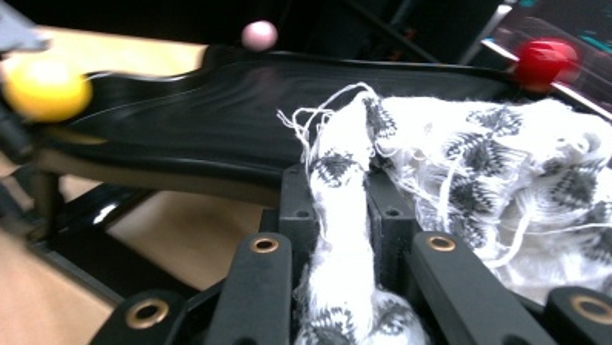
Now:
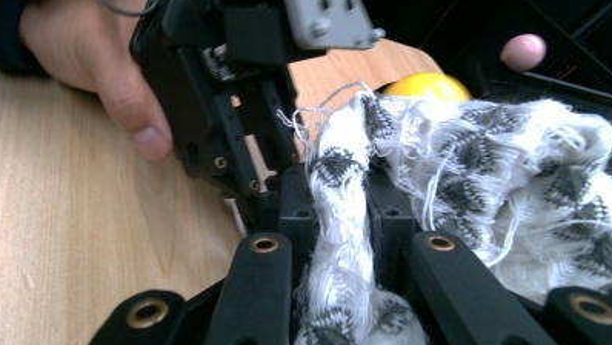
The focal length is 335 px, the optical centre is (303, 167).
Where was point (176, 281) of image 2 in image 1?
out of view
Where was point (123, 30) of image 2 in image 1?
out of view
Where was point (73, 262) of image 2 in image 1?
out of view
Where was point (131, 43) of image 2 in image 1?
out of view
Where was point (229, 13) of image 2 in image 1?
out of view
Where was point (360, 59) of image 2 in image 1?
[158, 65]
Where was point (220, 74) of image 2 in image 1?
out of view
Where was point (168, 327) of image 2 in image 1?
on the gripper
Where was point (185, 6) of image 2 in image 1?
out of view
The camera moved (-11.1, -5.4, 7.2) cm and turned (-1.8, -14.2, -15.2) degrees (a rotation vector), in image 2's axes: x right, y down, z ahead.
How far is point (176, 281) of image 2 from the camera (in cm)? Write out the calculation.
Same point in image 1: out of view, so can't triangulate
Depth: about 17.0 cm
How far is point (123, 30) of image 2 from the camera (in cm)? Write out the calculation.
Same point in image 1: out of view, so can't triangulate
Depth: about 15.0 cm
